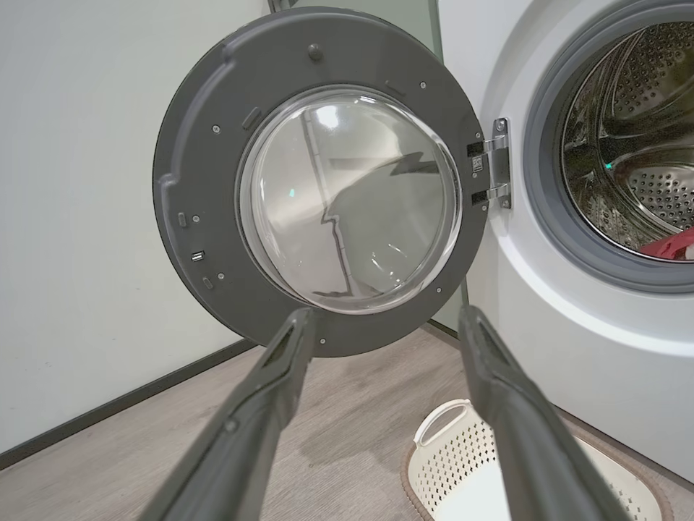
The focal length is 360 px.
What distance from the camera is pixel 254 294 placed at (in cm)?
48.1

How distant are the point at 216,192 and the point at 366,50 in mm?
244

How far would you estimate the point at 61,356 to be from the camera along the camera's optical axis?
98.8 cm

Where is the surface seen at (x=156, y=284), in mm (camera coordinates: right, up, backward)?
(-534, -67, -1043)

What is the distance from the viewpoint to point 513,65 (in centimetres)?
46.2

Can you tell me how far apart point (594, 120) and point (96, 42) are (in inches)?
43.73

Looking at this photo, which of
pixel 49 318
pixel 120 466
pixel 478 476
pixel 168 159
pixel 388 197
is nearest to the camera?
pixel 168 159

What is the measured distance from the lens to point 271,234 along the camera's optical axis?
0.438 metres

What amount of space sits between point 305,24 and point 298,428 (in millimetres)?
770

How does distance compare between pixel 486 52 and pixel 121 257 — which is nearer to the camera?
pixel 486 52

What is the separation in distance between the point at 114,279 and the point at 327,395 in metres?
0.650

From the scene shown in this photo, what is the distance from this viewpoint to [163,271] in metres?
1.042

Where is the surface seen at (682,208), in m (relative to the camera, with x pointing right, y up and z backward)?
(0.614, 0.095, -0.569)

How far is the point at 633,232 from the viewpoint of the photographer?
647 millimetres

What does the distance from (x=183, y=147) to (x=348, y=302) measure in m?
0.266

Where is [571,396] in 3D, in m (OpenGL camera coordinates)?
(0.406, -0.247, -0.594)

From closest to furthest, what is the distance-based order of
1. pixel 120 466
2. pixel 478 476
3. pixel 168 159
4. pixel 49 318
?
pixel 168 159, pixel 478 476, pixel 120 466, pixel 49 318

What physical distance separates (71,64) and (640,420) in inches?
52.15

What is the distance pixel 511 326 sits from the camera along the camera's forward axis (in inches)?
26.01

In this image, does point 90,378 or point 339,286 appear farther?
point 90,378

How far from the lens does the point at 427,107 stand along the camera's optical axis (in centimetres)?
46.1

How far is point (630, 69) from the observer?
0.562 meters

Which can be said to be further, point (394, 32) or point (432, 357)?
point (432, 357)
